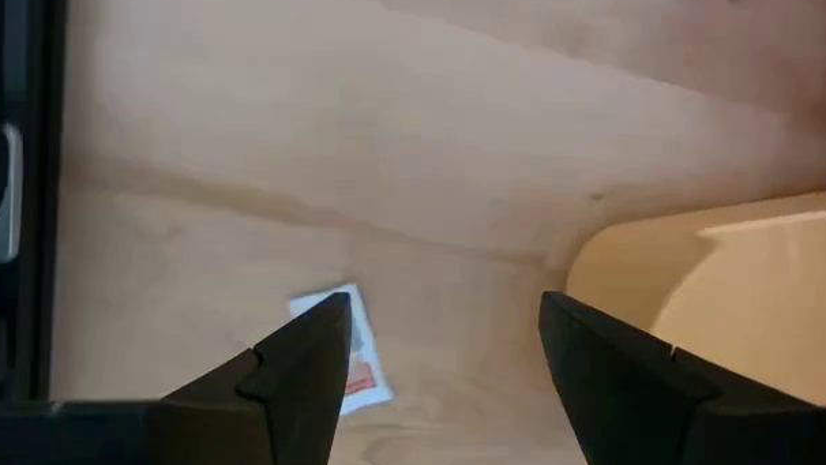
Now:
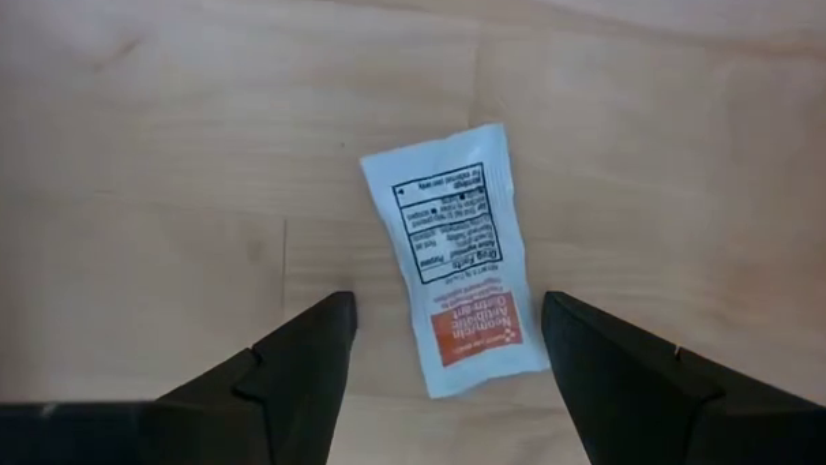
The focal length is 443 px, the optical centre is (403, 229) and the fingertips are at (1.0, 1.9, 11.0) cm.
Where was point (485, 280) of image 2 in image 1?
[356, 355]
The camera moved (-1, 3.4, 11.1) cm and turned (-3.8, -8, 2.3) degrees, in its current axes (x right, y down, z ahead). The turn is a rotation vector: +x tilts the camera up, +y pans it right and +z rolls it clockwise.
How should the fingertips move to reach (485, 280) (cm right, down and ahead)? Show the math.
In image 1: (356, 355)
Lens distortion: small
With the camera's turn undone = (356, 355) rotated by (3.8, 8, -2.3) degrees = (423, 324)
Shift in x = 423 - 485 = -62 px
Pixels from centre = 423 - 403 = 20 px
Depth = (focal length × move right - pixels from centre × move ahead) / shift = (443 × (-1) - 20 × 11.1) / (-62) = (-443 - 222) / (-62) = -665 / (-62) = 10.7 cm
Right of the camera = (x - centre x) × depth / focal length = (485 - 403) × 10.7 / 443 = 2.0 cm
Down from the camera = (y - centre y) × depth / focal length = (280 - 229) × 10.7 / 443 = 1.2 cm
Offset = (right, down, depth) - fingertips = (2.0, 1.2, 10.7) - (1.0, 1.9, 11.0) = (1.0, -0.7, -0.3) cm
Between the fingers? yes
